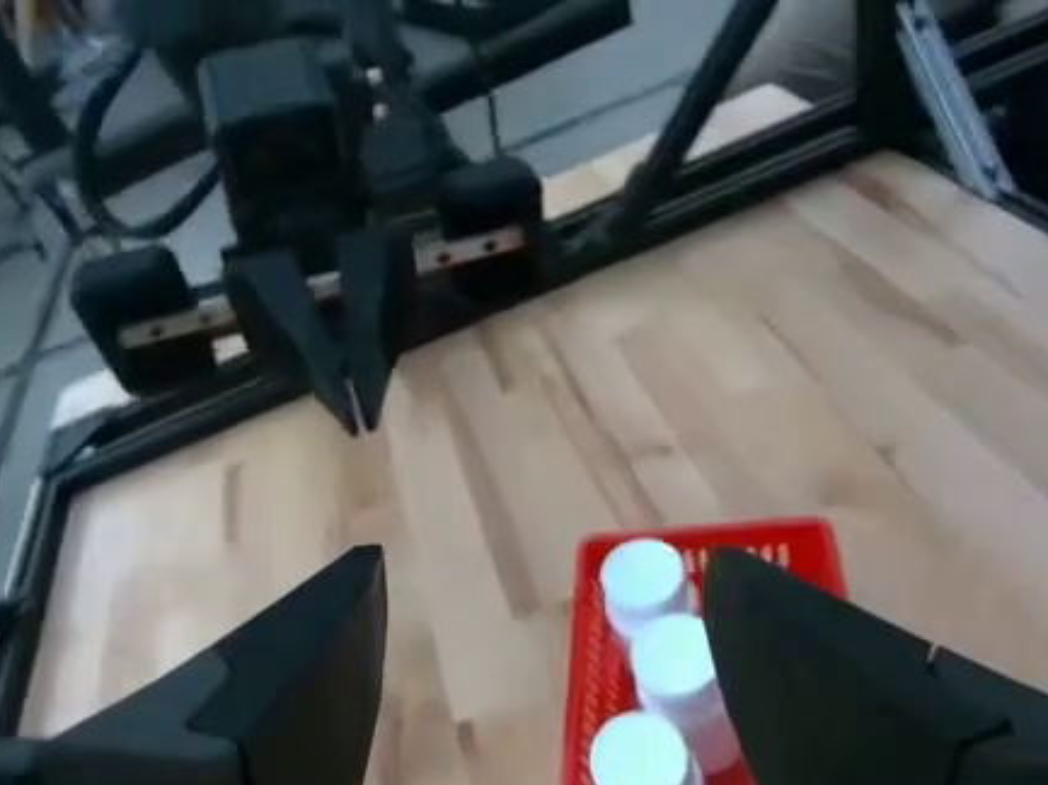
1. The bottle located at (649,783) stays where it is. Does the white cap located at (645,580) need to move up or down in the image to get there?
Down.
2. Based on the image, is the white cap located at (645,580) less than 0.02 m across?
No.
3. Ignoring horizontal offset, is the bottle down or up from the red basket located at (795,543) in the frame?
Down.
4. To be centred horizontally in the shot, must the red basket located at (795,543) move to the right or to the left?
Left.
